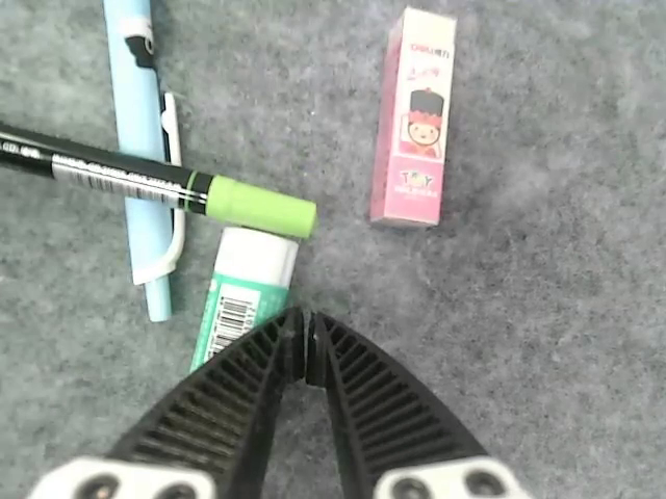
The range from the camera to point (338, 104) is 141 mm.
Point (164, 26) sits 133 mm from the camera.
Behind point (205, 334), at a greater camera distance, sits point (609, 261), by 40 mm.
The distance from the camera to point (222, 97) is 135 mm.
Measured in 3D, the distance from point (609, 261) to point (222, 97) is 133 mm.
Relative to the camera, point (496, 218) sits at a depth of 149 mm.
